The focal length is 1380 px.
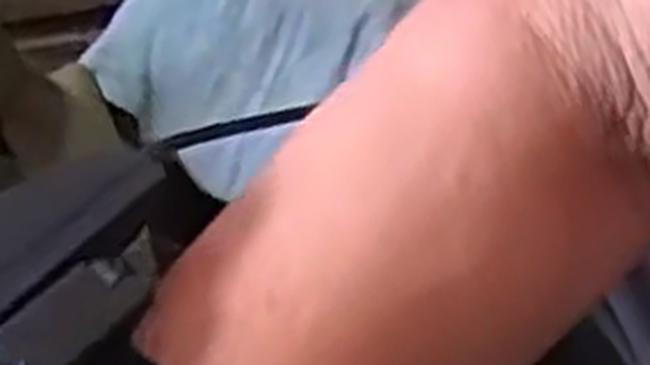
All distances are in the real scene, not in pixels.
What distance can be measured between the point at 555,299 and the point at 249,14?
26.0cm

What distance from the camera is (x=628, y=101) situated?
31.6 centimetres

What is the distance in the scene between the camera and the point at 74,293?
265 millimetres

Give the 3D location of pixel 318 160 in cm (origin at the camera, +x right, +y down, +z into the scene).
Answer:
(-0.1, -0.5, 30.4)

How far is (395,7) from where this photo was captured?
0.51 metres

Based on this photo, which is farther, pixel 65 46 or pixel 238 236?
pixel 65 46

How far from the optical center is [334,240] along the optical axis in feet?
0.94

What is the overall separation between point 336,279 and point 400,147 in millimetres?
37

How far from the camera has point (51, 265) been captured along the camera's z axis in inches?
10.47

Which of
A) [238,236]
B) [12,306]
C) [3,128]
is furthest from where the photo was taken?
[3,128]

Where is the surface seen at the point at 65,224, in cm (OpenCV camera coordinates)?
(-5.0, 0.8, 27.0)

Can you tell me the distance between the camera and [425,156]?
0.980 ft

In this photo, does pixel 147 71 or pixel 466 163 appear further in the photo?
pixel 147 71

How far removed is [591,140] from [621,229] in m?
0.03

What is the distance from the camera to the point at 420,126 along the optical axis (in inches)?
11.97

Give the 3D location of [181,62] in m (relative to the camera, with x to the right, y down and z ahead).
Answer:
(-0.060, -0.050, 0.576)

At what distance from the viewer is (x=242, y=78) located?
0.56 m

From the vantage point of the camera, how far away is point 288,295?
0.28 m

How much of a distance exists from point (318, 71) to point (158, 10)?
0.275 feet

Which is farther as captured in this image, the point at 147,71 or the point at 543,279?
the point at 147,71

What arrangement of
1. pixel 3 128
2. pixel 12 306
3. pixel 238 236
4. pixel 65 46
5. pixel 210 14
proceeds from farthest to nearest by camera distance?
pixel 65 46
pixel 210 14
pixel 3 128
pixel 238 236
pixel 12 306

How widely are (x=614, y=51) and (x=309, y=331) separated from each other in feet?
0.32

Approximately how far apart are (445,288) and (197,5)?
11.76 inches
